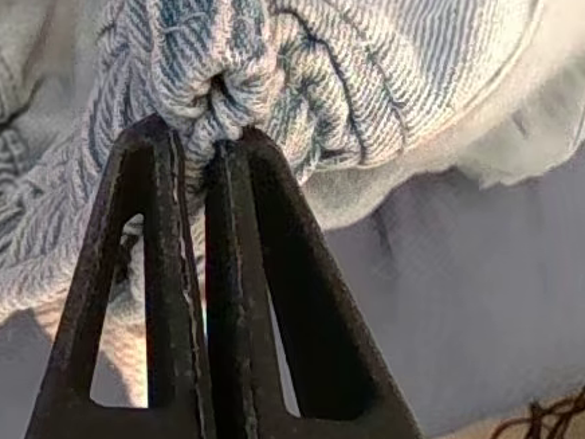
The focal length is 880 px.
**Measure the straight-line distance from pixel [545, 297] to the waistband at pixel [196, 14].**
45.9 cm

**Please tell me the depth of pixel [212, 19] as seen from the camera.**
12.7 cm

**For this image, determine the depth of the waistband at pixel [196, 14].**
12.8 cm

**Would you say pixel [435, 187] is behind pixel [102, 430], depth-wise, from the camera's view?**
yes

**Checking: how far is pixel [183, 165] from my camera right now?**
12.3 cm

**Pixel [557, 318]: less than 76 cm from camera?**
yes

